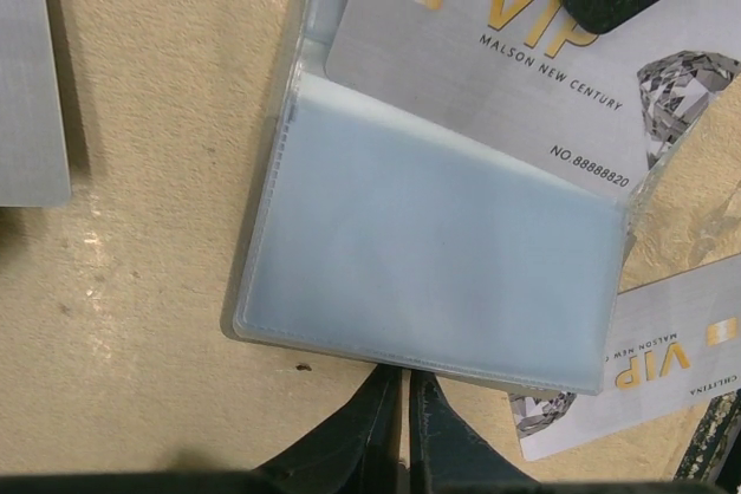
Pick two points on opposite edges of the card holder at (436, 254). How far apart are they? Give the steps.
True size ≈ 9.3 cm
Edges: (269, 165), (624, 236)
Size in pixels = √((624 − 269)² + (236 − 165)²) = 362 px
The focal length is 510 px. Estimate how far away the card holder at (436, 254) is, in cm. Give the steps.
Depth = focal length × true size / size in pixels = 510 × 9.3 / 362 = 13.1 cm
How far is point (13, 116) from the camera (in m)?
0.101
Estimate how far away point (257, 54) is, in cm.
11.3
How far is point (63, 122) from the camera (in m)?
0.111
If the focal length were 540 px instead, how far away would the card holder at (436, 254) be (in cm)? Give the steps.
Depth = focal length × true size / size in pixels = 540 × 9.3 / 362 = 13.9 cm
